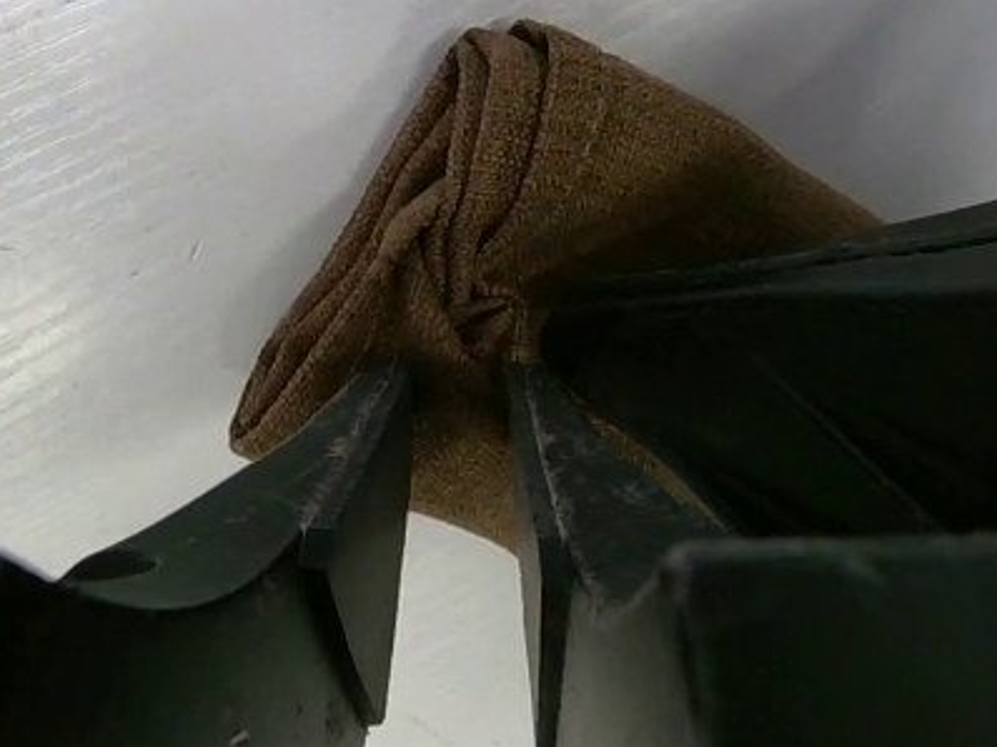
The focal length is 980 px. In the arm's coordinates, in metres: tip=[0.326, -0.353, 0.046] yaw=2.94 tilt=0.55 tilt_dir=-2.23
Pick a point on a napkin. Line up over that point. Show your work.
Napkin: pixel (554, 194)
Going straight down, the gripper lands at: (453, 364)
Offset right in the picture: about 0.017 m
Offset up in the picture: about 0.025 m
Picture right, in the arm's axes = (cos(yaw), sin(yaw)) = (cos(2.94), sin(2.94)) = (-0.980, 0.200)
Picture up, in the arm's axes = (-sin(yaw), cos(yaw)) = (-0.200, -0.980)
Move = offset right * picture right + offset up * picture up = 0.017 * (-0.980, 0.200) + 0.025 * (-0.200, -0.980) = (-0.022, -0.021) m
Target = tip + move = (0.326, -0.353) + (-0.022, -0.021) = (0.304, -0.374) m
Distance to move = sqrt((-0.022)^2 + (-0.021)^2) = 0.030 m
Lined up before moving (within 0.02 m)? 0.030 >= 0.02, so no
